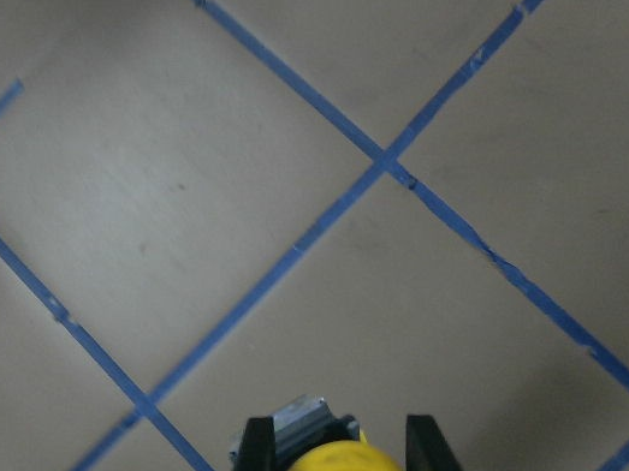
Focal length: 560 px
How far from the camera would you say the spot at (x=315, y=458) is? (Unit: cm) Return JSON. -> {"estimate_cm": 14.1}
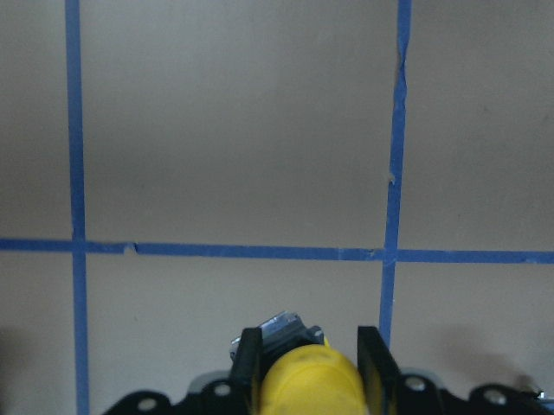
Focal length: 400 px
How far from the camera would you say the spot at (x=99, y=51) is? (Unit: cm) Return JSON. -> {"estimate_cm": 29.4}
